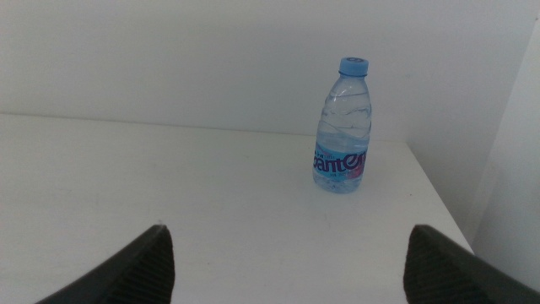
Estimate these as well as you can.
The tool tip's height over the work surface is 7.3 in.
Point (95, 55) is 3.8 in above the work surface.
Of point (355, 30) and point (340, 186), point (340, 186) is lower.
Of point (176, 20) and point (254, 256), point (176, 20) is higher.
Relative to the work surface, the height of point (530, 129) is 3.2 in.
